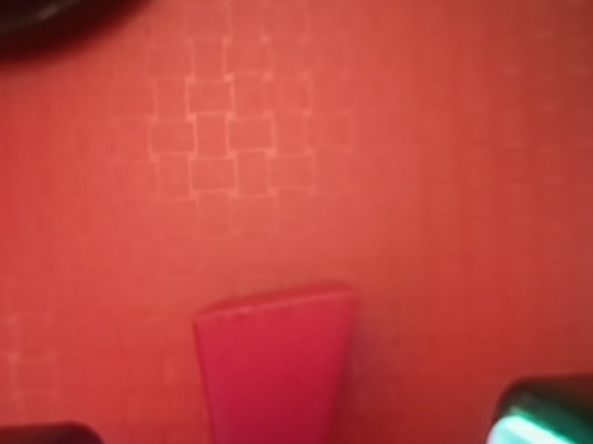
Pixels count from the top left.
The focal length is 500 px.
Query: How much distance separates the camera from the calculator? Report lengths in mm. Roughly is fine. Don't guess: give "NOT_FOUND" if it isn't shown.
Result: NOT_FOUND
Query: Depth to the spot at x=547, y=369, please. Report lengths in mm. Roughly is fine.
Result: 103 millimeters
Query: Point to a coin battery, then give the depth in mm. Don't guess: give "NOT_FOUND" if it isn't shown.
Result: NOT_FOUND
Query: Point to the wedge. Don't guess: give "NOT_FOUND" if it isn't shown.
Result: x=270, y=423
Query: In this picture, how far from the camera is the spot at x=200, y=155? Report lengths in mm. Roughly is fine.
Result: 110 millimeters
